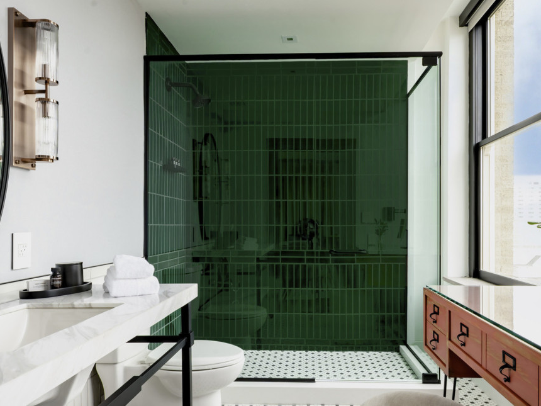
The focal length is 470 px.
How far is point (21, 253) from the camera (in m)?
1.568
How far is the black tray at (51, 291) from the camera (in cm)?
146.7
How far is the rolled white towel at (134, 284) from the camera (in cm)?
146.2
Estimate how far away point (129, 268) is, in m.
1.471
